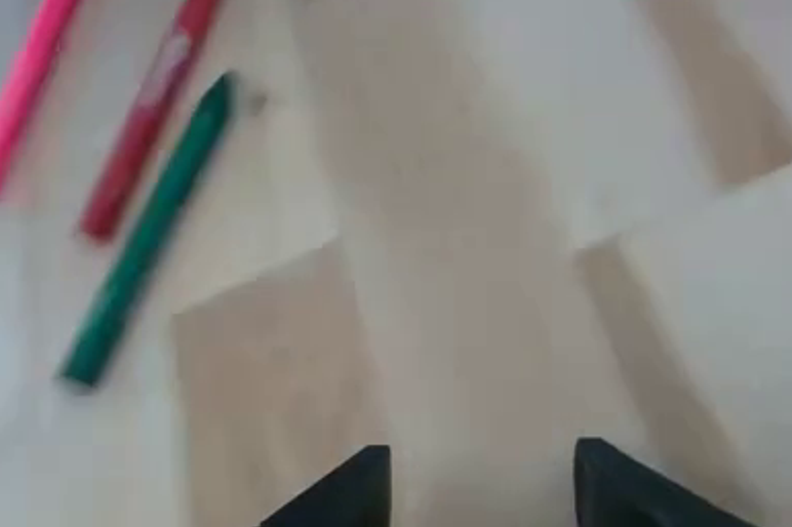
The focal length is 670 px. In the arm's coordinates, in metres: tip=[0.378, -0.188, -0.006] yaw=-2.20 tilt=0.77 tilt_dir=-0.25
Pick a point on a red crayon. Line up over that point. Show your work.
Red crayon: pixel (181, 46)
Going straight down, the gripper lands at: (486, 477)
Offset right in the image ≈ -0.072 m
Offset up in the image ≈ 0.109 m
Image right, in the arm's axes = (cos(yaw), sin(yaw)) = (cos(-2.20), sin(-2.20)) = (-0.589, -0.808)
Image up, in the arm's axes = (-sin(yaw), cos(yaw)) = (0.808, -0.589)
Move = offset right · image right + offset up · image up = -0.072 · (-0.589, -0.808) + 0.109 · (0.808, -0.589) = (0.130, -0.006) m
Target = tip + move = (0.378, -0.188) + (0.130, -0.006) = (0.508, -0.194) m
Length of the move = √(0.130² + (-0.006)²) = 0.130 m
Already lined up (within 0.02 m)? 0.130 ≥ 0.02, so no
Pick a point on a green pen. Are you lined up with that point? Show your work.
Green pen: pixel (130, 273)
Going straight down, the gripper lands at: (486, 477)
Offset right in the image ≈ -0.078 m
Offset up in the image ≈ 0.048 m
Image right, in the arm's axes = (cos(yaw), sin(yaw)) = (cos(-2.20), sin(-2.20)) = (-0.589, -0.808)
Image up, in the arm's axes = (-sin(yaw), cos(yaw)) = (0.808, -0.589)
Move = offset right · image right + offset up · image up = -0.078 · (-0.589, -0.808) + 0.048 · (0.808, -0.589) = (0.085, 0.035) m
Target = tip + move = (0.378, -0.188) + (0.085, 0.035) = (0.463, -0.153) m
Length of the move = √(0.085² + 0.035²) = 0.092 m
Lined up (within 0.02 m)? 0.092 ≥ 0.02, so no
